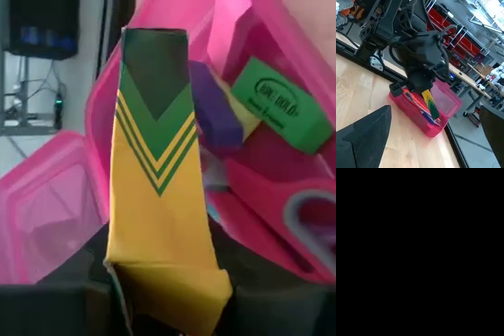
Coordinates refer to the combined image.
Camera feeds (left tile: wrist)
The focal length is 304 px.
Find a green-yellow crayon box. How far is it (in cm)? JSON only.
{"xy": [158, 159], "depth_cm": 8.2}
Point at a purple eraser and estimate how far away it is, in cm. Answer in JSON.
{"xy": [218, 117], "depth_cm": 14.2}
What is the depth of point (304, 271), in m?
0.121
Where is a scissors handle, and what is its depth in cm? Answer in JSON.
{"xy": [330, 224], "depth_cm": 12.3}
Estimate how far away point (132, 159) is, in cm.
8.1
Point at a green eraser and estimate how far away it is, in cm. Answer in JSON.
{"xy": [284, 103], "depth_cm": 13.1}
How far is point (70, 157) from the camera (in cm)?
25.2
